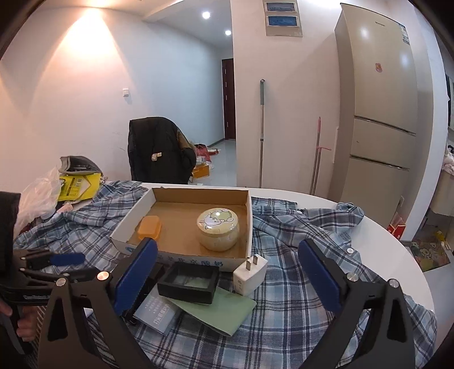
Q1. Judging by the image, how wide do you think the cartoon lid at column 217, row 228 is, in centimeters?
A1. About 6.7 centimeters across.

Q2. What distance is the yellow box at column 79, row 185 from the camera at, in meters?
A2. 0.480 meters.

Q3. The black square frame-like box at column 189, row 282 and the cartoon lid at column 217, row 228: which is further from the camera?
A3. The cartoon lid sits farther back.

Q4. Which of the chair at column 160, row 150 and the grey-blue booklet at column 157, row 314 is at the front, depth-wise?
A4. The grey-blue booklet is nearer.

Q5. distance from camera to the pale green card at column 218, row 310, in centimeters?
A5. Around 16.7 centimeters.

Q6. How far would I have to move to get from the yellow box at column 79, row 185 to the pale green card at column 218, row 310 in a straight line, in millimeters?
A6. Best guess: 643 millimeters.

